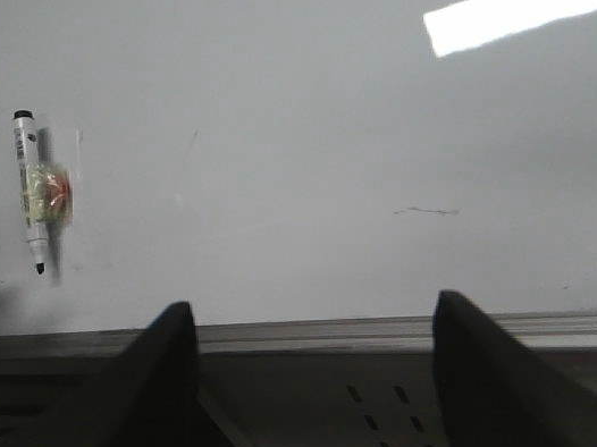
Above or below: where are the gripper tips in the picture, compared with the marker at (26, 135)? In the picture, the gripper tips are below the marker at (26, 135).
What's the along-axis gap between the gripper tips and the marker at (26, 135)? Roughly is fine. Around 33 centimeters forward.
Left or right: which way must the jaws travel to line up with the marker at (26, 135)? Going by the photo, left.
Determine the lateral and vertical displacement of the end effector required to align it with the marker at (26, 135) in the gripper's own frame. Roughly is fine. Move the gripper 22 centimeters left and 5 centimeters down.
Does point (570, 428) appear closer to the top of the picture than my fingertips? No.
